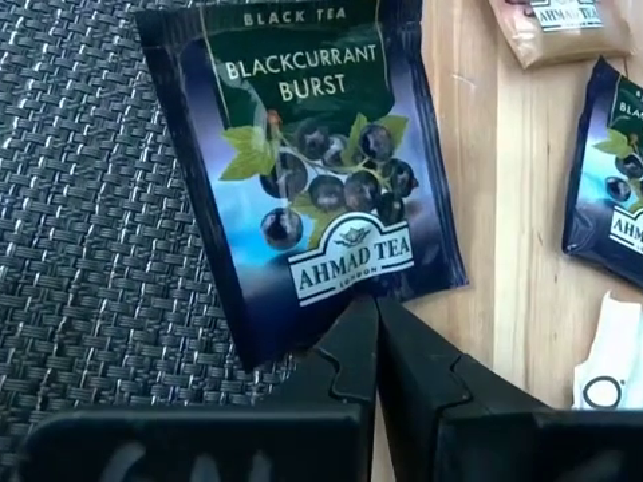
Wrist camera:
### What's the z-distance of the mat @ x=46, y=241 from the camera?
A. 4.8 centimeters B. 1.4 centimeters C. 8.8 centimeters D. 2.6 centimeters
C

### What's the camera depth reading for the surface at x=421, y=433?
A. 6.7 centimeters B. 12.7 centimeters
A

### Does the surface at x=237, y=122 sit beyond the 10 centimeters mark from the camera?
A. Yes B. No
B

